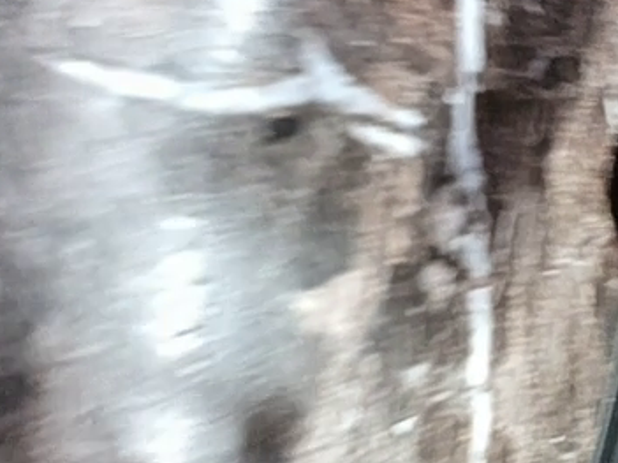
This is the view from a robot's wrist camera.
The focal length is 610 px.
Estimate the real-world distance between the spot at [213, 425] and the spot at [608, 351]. 5.5 inches.
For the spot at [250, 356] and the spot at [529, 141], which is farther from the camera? The spot at [529, 141].
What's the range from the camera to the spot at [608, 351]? 7.0 inches.
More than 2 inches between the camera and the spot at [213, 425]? Yes.
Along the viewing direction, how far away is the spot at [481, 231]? 5.2 inches.
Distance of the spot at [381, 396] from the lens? 4.7 inches.
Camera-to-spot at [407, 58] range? 4.5 inches.
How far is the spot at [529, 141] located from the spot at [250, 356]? 3.4 inches.
